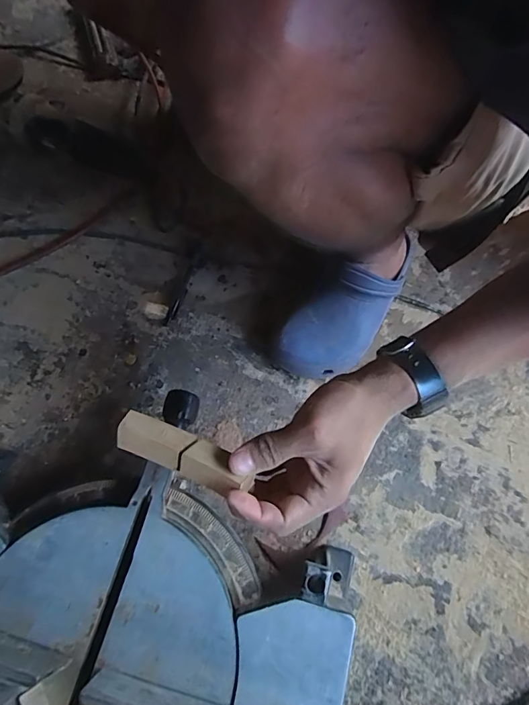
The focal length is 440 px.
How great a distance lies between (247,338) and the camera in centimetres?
60.2

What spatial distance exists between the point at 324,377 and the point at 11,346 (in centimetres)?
42.8

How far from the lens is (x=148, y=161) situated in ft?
2.311

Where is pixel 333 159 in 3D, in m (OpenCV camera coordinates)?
(0.036, -0.100, 0.226)

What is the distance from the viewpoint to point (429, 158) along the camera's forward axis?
0.260 m

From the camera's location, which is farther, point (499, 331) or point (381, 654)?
point (381, 654)

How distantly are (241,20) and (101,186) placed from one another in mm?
593

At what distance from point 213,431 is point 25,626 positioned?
0.872ft

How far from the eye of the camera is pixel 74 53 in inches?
31.86

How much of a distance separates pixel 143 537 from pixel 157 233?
437 millimetres

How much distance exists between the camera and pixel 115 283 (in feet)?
2.085

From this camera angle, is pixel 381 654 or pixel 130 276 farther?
pixel 130 276

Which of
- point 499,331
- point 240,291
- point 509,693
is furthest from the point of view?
point 240,291

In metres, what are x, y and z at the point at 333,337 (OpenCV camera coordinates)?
(0.087, -0.019, 0.546)

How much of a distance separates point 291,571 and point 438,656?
0.569 ft

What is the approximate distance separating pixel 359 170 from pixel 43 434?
1.646 feet

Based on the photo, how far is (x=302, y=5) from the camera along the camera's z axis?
176mm

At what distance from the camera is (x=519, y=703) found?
44.6 centimetres

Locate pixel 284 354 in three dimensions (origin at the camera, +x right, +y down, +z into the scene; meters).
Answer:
(0.026, 0.003, 0.548)

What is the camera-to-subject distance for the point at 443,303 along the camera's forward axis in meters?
0.617

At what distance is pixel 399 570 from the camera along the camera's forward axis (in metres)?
0.494

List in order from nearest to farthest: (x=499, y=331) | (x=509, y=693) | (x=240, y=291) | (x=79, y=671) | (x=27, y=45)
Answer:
(x=499, y=331) < (x=79, y=671) < (x=509, y=693) < (x=240, y=291) < (x=27, y=45)
